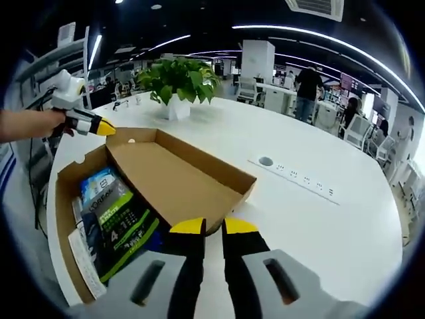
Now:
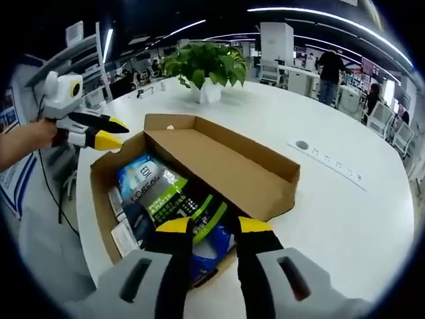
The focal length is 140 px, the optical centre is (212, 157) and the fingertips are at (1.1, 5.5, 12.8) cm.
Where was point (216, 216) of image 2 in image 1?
[149, 231]
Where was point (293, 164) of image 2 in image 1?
[250, 177]
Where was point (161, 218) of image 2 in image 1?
[107, 228]
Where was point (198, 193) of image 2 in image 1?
[138, 208]
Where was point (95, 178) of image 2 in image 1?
[60, 185]
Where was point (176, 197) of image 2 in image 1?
[122, 209]
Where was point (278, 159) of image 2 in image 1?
[234, 173]
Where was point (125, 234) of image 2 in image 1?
[78, 240]
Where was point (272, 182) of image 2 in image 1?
[224, 196]
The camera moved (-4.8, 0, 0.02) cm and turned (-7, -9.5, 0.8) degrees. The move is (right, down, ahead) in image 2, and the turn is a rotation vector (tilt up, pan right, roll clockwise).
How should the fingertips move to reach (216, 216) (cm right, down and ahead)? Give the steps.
In image 1: (149, 231)
Lens distortion: too large to triangulate
Estimated depth: about 14.2 cm
Right of the camera: about 0.4 cm
Down from the camera: about 6.5 cm
Offset = (right, down, depth) - fingertips = (0.4, 6.5, 14.2) - (1.1, 5.5, 12.8) = (-0.7, 1.0, 1.4) cm
Between the fingers? maybe
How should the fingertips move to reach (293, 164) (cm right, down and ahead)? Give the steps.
In image 1: (250, 177)
Lens distortion: too large to triangulate
Estimated depth: about 22.8 cm
Right of the camera: about 15.0 cm
Down from the camera: about 1.4 cm
Offset = (right, down, depth) - fingertips = (15.0, 1.4, 22.8) - (1.1, 5.5, 12.8) = (13.9, -4.1, 10.0) cm
Between the fingers? no
